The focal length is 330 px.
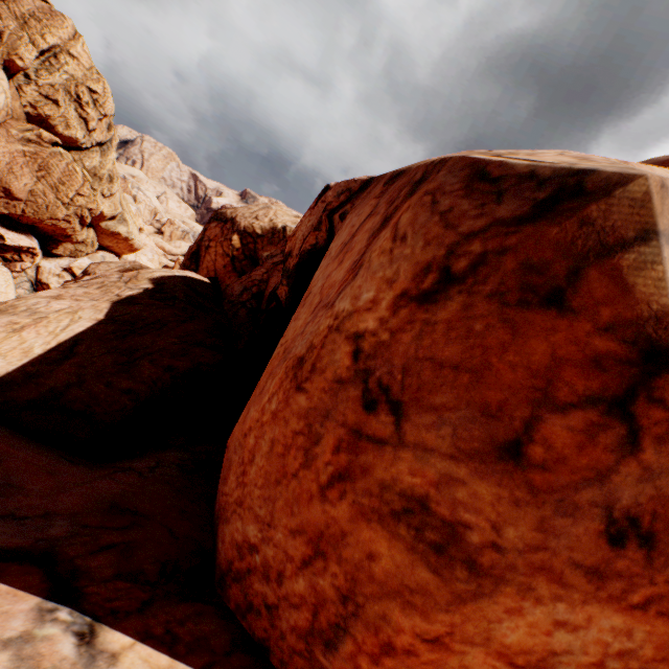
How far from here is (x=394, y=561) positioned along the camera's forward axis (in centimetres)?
333

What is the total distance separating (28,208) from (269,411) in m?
48.2

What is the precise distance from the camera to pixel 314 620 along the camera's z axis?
3988mm

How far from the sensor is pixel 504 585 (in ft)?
9.87

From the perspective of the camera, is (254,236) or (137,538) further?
(254,236)

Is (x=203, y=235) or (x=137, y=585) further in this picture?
(x=203, y=235)

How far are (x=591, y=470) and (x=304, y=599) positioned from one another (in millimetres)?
3575

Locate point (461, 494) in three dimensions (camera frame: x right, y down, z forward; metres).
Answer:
(1.15, 1.45, 3.03)

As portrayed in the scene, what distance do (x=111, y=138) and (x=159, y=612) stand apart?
59193 millimetres

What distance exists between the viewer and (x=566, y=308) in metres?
2.62

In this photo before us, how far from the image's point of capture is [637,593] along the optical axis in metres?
2.84

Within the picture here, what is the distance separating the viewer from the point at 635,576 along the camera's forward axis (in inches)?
110

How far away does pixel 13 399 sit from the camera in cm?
945

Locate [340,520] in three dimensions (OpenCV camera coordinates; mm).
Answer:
(66, 2130, 3840)

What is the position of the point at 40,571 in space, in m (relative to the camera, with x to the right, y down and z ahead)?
(-3.84, 3.09, 4.37)

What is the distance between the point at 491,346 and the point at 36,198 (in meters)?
50.4

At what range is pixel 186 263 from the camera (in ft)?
78.1

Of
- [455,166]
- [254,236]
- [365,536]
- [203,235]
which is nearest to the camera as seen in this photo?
[365,536]

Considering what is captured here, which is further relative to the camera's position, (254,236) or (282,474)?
(254,236)

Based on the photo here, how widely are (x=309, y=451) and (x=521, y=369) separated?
8.86 ft

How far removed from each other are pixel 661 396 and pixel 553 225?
1491 millimetres

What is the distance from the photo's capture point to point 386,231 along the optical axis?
4273 mm

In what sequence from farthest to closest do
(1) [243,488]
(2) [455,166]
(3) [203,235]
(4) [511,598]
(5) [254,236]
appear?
(3) [203,235] → (5) [254,236] → (1) [243,488] → (2) [455,166] → (4) [511,598]
